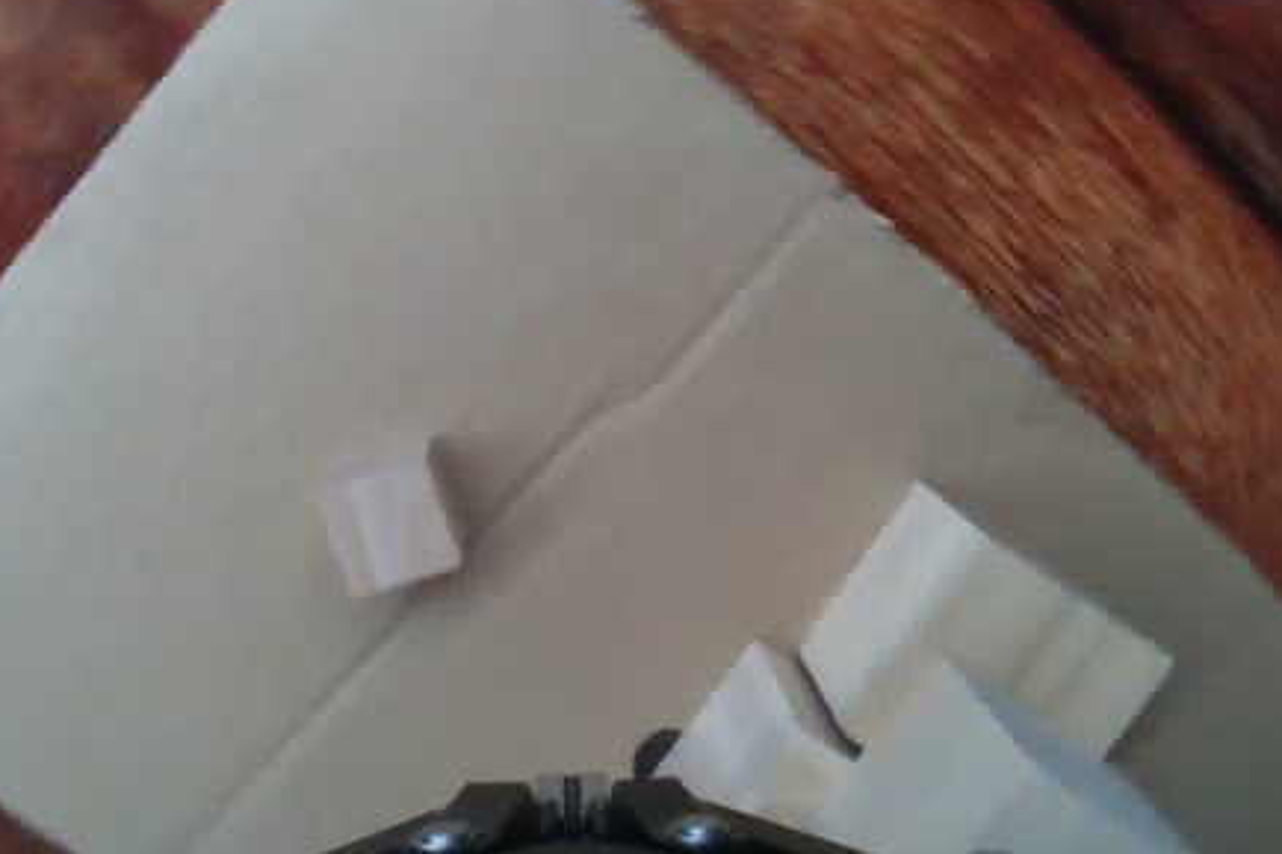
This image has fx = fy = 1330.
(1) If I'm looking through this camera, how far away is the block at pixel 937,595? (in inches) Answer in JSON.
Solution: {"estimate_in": 13.3}
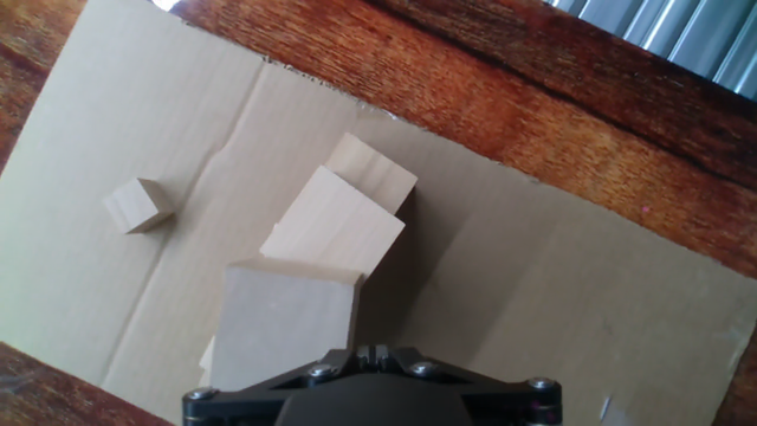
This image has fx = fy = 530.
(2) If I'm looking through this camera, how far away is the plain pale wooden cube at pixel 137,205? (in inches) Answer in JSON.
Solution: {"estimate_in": 15.3}
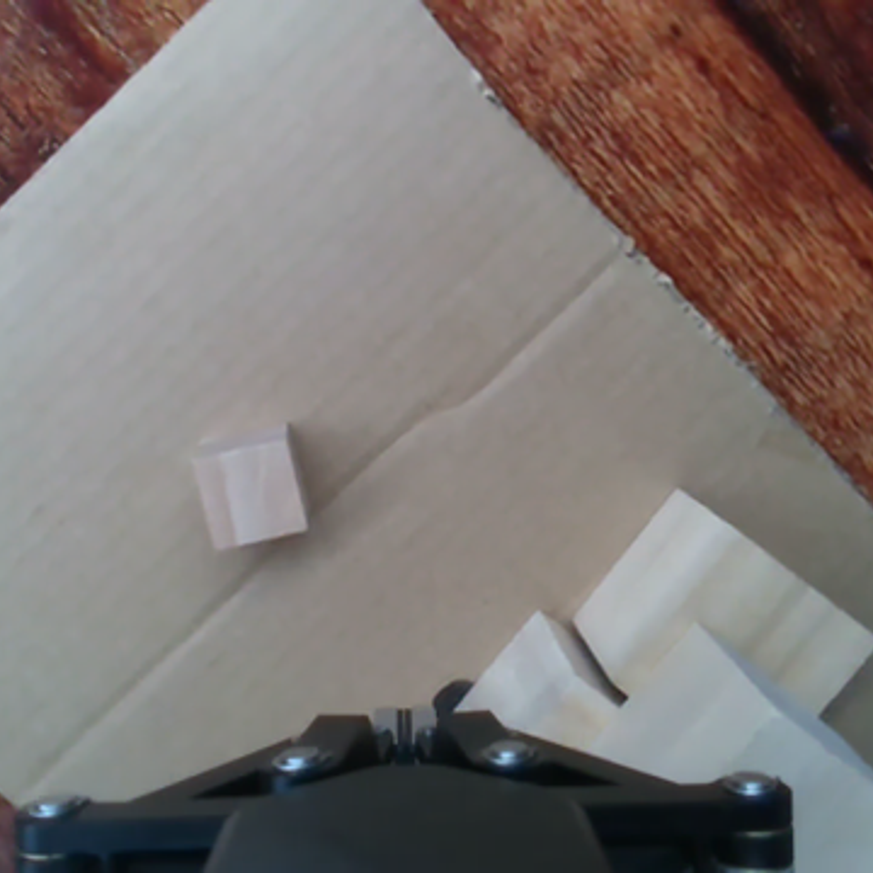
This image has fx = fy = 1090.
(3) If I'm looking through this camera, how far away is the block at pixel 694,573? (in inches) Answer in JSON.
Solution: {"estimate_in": 13.3}
